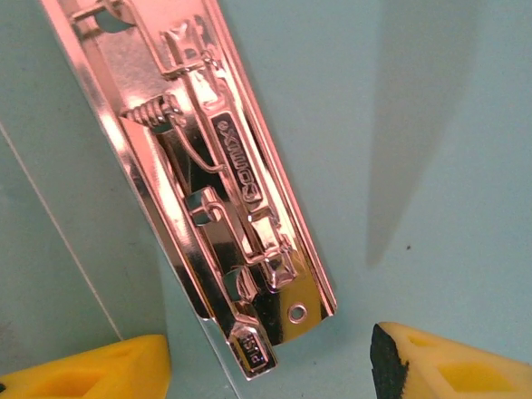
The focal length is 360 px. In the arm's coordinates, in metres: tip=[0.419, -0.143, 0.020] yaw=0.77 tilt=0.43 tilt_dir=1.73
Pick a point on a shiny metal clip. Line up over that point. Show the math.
Shiny metal clip: at (223, 172)
Going straight down, the gripper lands at: (267, 340)
Gap right in the picture ≈ -0.011 m
Gap up in the picture ≈ 0.045 m
Picture right, in the arm's axes = (cos(yaw), sin(yaw)) = (cos(0.77), sin(0.77)) = (0.718, 0.696)
Picture up, in the arm's axes = (-sin(yaw), cos(yaw)) = (-0.696, 0.718)
Move = gap right · picture right + gap up · picture up = -0.011 · (0.718, 0.696) + 0.045 · (-0.696, 0.718) = (-0.039, 0.025) m
Target = tip + move = (0.419, -0.143) + (-0.039, 0.025) = (0.380, -0.118) m
Distance to move = √((-0.039)² + 0.025²) = 0.046 m
Lined up before moving (within 0.02 m)? 0.046 ≥ 0.02, so no
